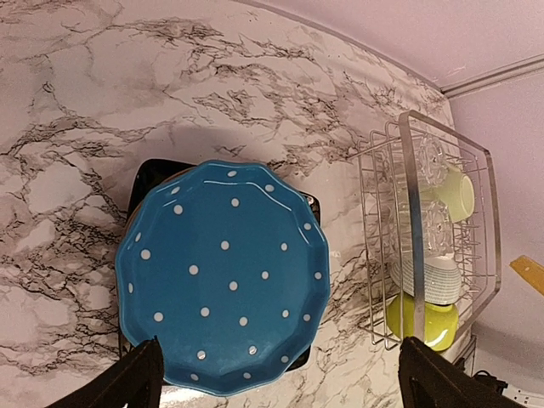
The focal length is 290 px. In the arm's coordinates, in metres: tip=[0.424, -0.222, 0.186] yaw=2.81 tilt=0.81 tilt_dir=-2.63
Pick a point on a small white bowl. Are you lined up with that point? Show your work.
Small white bowl: at (443, 274)
Spot straight below the gripper: (180, 302)
Error right in the picture ≈ 0.301 m
Error up in the picture ≈ 0.001 m
Picture right, in the arm's axes = (cos(yaw), sin(yaw)) = (cos(2.81), sin(2.81)) = (-0.946, 0.326)
Picture up, in the arm's axes = (-sin(yaw), cos(yaw)) = (-0.326, -0.946)
Move = error right × picture right + error up × picture up = 0.301 × (-0.946, 0.326) + 0.001 × (-0.326, -0.946) = (-0.285, 0.097) m
Goal = tip + move = (0.424, -0.222) + (-0.285, 0.097) = (0.139, -0.125) m
Distance to move = √((-0.285)² + 0.097²) = 0.301 m
Lined up (within 0.02 m)? 0.301 ≥ 0.02, so no
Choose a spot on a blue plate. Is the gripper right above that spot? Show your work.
Blue plate: at (222, 261)
Spot straight below the gripper: (180, 302)
Error right in the picture ≈ 0.037 m
Error up in the picture ≈ 0.032 m
Picture right, in the arm's axes = (cos(yaw), sin(yaw)) = (cos(2.81), sin(2.81)) = (-0.946, 0.326)
Picture up, in the arm's axes = (-sin(yaw), cos(yaw)) = (-0.326, -0.946)
Move = error right × picture right + error up × picture up = 0.037 × (-0.946, 0.326) + 0.032 × (-0.326, -0.946) = (-0.045, -0.018) m
Goal = tip + move = (0.424, -0.222) + (-0.045, -0.018) = (0.379, -0.240) m
Distance to move = √((-0.045)² + (-0.018)²) = 0.048 m
Lined up (within 0.02 m)? 0.048 ≥ 0.02, so no
